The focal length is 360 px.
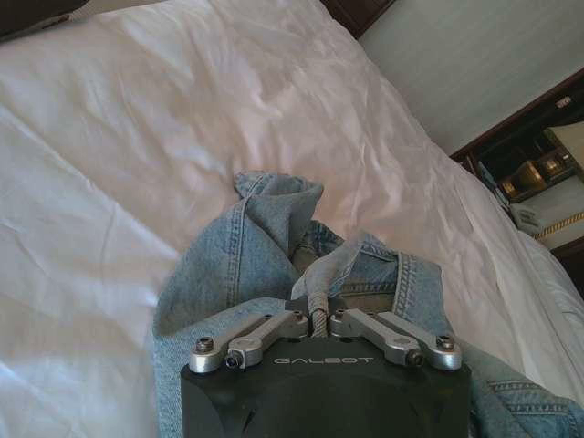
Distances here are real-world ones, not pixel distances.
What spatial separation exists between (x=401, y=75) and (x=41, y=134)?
3.548 meters

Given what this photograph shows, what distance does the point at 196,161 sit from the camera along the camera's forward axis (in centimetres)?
40.9

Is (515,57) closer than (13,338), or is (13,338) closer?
(13,338)

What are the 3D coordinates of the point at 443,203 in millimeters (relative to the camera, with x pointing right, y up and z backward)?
(486, 64, -1156)

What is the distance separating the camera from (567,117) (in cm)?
313.1

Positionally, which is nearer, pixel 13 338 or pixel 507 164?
pixel 13 338

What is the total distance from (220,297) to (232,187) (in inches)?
6.38

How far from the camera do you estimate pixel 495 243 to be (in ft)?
3.887

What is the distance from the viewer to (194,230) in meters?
0.354

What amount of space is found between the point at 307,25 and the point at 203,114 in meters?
0.783

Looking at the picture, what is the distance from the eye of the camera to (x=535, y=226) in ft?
7.135

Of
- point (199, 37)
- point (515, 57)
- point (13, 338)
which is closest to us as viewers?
point (13, 338)

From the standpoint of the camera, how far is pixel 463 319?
2.501ft

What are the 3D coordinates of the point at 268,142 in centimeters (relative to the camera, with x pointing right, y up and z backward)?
(-3.7, 12.3, -55.3)

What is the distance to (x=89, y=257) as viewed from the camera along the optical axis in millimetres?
266

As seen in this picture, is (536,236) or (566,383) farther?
(536,236)

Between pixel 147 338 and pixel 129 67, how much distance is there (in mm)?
292

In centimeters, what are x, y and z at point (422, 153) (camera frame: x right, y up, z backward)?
(48.6, 25.8, -134.3)

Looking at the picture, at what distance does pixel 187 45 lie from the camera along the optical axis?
51.1 centimetres

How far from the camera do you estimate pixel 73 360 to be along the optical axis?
22.7cm

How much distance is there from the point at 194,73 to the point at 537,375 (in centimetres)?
93.6

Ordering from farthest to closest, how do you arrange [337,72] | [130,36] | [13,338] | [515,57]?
[515,57] → [337,72] → [130,36] → [13,338]

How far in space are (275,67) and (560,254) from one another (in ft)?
7.033
